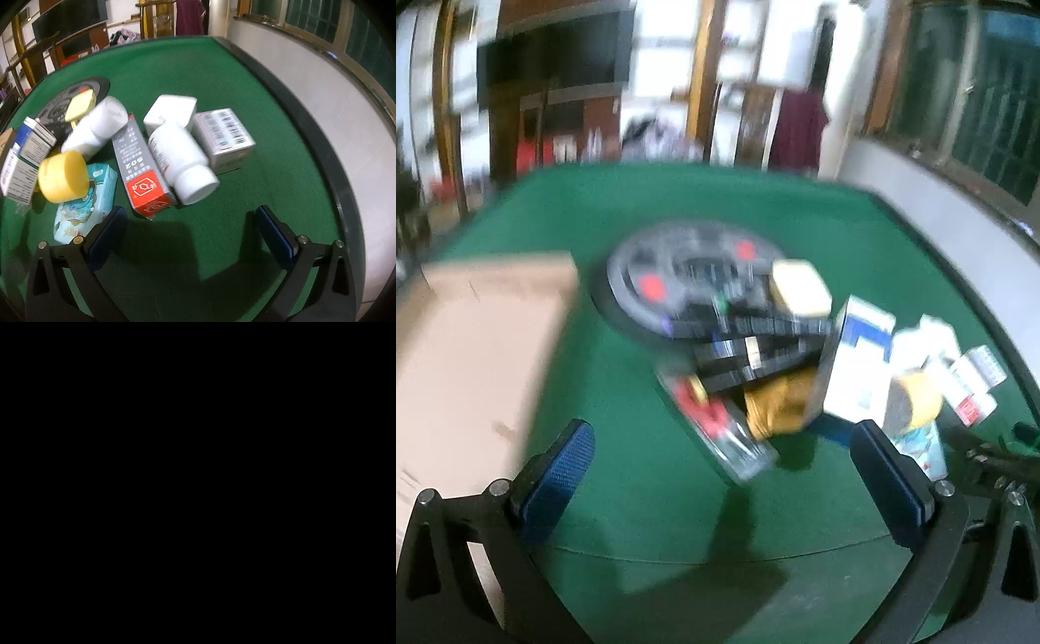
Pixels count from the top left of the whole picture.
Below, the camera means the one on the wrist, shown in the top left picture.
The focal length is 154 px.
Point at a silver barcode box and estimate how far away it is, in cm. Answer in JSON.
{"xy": [224, 135], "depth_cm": 11.3}
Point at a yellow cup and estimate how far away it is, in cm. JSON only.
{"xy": [63, 177], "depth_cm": 8.0}
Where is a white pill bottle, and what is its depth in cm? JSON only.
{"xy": [182, 161], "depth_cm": 10.3}
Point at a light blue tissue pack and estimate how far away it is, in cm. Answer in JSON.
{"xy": [85, 208], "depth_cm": 9.8}
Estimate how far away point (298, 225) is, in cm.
10.8
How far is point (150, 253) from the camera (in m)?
0.10
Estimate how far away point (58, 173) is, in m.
0.08
